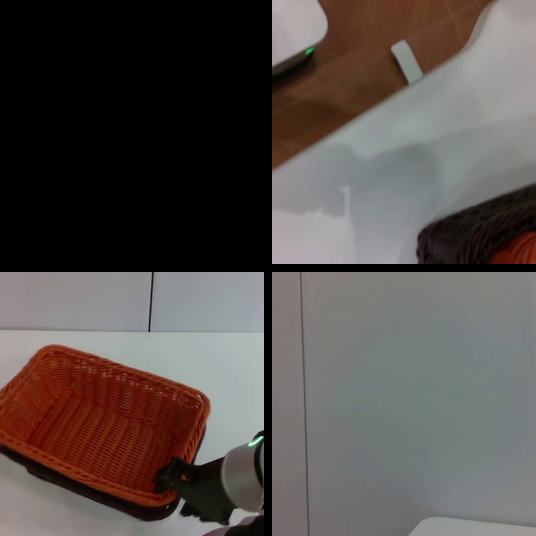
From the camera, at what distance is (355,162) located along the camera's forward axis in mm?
264

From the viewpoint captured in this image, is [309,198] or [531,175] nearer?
[309,198]

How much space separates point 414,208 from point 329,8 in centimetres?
17.6

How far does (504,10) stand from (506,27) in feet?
0.053

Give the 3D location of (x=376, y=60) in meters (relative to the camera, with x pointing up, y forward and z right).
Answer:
(0.058, 0.272, -0.023)

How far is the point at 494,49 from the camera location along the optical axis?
318 mm

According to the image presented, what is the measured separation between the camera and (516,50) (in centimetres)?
33.0

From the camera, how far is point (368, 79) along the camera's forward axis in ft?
0.882

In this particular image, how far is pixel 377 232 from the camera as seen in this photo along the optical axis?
0.897 feet

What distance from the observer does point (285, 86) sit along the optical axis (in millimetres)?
243

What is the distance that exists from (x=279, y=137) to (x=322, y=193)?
5.2cm

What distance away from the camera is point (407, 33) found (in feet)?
0.927

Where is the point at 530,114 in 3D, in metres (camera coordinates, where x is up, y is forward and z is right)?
(0.018, 0.338, 0.128)

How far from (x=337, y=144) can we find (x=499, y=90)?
0.543ft

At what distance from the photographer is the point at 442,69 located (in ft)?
0.966

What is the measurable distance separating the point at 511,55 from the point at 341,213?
217mm

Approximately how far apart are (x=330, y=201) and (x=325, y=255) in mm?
41

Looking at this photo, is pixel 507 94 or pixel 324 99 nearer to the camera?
pixel 324 99

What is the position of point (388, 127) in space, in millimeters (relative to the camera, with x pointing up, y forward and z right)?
(4, 275, -13)

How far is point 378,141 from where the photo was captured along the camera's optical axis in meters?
0.271

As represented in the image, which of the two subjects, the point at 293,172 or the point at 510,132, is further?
the point at 510,132
